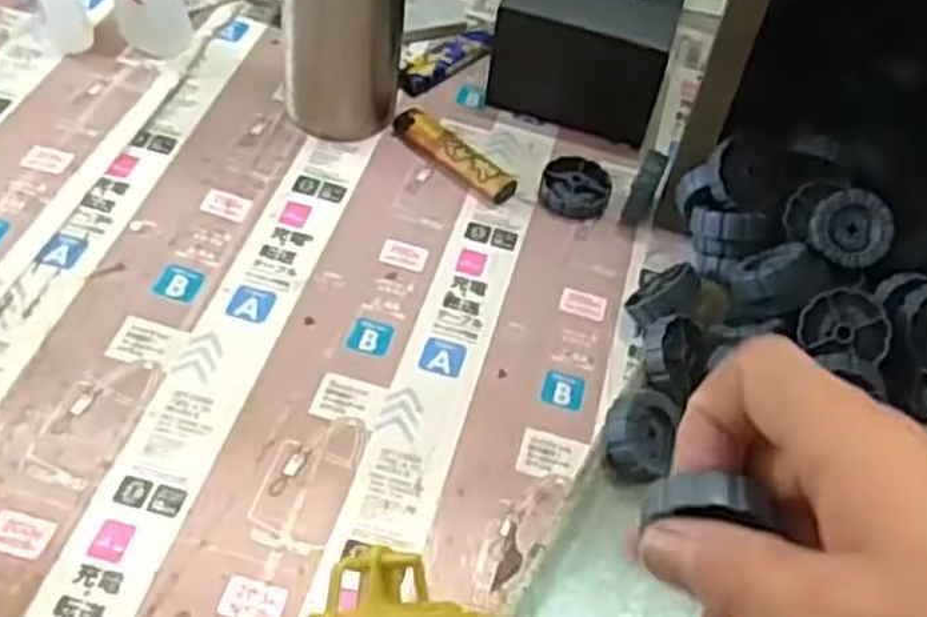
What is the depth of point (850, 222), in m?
0.46
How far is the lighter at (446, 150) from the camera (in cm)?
54.0
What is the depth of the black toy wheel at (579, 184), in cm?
53.7
